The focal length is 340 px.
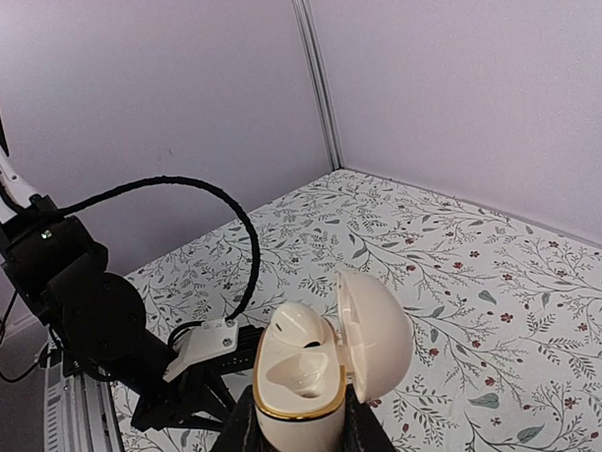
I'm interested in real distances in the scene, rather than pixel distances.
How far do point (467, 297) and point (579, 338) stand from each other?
0.166 metres

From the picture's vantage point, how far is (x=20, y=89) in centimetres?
48.2

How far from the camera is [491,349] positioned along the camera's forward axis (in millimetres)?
330

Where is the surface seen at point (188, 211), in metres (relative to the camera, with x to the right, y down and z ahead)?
(-0.275, -0.036, 0.787)

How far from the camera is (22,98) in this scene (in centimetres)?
49.2

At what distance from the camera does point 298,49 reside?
0.819 metres

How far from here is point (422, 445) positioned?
0.259 meters

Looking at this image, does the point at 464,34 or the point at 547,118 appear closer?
the point at 547,118

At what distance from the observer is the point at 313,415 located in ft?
0.209

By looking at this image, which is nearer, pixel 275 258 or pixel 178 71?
pixel 275 258

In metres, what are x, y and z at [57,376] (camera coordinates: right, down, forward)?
(-0.409, 0.254, 0.422)

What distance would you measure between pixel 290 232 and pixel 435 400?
444mm

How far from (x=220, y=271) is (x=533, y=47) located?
0.673m

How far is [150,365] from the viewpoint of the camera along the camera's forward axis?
246 millimetres

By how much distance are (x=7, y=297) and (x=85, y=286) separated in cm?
68.9

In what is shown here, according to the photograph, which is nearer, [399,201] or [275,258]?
[275,258]

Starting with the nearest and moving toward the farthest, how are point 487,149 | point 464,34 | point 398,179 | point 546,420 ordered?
point 546,420 → point 464,34 → point 487,149 → point 398,179

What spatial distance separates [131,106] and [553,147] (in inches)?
32.49

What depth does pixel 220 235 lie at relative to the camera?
739 mm

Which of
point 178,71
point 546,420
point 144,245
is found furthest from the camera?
point 144,245

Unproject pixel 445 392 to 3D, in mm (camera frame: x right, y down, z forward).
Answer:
(153, 175, 303)

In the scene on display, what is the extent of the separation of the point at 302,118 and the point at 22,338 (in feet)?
2.943

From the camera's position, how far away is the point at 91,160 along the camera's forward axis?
2.043 ft
